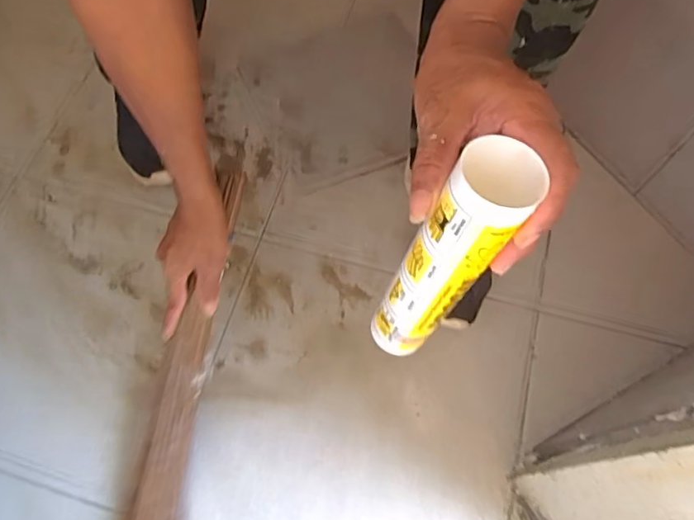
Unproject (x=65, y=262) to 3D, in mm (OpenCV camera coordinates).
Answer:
(-438, 4, 765)

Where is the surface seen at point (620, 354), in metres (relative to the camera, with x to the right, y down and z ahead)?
(0.376, 0.133, 0.737)

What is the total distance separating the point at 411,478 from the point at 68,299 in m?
0.55

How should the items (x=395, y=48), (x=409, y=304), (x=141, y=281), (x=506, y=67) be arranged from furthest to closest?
1. (x=395, y=48)
2. (x=141, y=281)
3. (x=409, y=304)
4. (x=506, y=67)

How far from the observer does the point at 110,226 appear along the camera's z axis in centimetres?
79.7

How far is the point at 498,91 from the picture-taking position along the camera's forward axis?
1.024 ft

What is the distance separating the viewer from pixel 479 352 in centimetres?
73.0

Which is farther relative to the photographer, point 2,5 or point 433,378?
point 2,5

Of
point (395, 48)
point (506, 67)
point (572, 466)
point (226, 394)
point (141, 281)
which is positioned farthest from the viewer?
point (395, 48)

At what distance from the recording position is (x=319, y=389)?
0.69m

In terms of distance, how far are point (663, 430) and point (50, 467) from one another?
69.8 centimetres

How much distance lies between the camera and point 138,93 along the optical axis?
444mm

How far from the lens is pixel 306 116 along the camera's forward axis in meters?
0.92

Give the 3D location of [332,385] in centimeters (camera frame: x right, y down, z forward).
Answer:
(-2.1, 17.3, 69.5)

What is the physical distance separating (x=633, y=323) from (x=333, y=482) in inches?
19.04

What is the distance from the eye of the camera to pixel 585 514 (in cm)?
51.4

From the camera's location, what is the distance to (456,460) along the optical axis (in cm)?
65.7

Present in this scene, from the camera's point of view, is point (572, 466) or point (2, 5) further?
point (2, 5)

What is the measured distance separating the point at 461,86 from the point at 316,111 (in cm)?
63.7

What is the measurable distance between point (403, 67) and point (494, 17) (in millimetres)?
623

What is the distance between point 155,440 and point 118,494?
0.09m

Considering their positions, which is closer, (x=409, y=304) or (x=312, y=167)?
(x=409, y=304)

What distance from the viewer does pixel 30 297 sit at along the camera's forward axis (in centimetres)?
73.5
